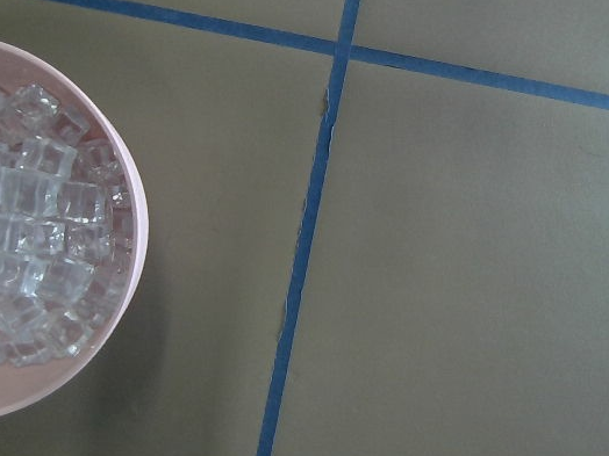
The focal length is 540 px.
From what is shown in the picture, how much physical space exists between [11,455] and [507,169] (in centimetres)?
39.8

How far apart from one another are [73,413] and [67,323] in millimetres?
98

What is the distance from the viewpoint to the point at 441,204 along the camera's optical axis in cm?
36.9

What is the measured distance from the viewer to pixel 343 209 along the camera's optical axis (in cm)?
37.2

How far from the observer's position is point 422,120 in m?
0.37

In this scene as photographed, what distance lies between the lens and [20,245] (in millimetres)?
320

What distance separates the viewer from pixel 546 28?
36.1 cm

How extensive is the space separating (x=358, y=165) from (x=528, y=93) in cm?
12.8

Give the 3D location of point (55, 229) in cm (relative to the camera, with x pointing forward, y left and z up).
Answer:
(32.3, 14.6, 0.0)

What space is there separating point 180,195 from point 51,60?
0.13 m

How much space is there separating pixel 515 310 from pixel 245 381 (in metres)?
0.19

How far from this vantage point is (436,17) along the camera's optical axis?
363 millimetres

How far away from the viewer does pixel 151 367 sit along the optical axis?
0.38 metres

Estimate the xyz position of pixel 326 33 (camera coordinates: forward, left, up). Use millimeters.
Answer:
(367, -15, 135)

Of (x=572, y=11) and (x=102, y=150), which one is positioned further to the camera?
(x=572, y=11)

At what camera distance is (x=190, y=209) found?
14.77 inches

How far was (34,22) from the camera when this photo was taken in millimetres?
374

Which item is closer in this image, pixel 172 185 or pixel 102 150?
pixel 102 150

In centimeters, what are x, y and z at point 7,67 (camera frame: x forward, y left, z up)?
(30.6, 16.6, 9.0)

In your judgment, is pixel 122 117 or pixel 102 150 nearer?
pixel 102 150

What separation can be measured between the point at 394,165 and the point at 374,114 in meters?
0.04
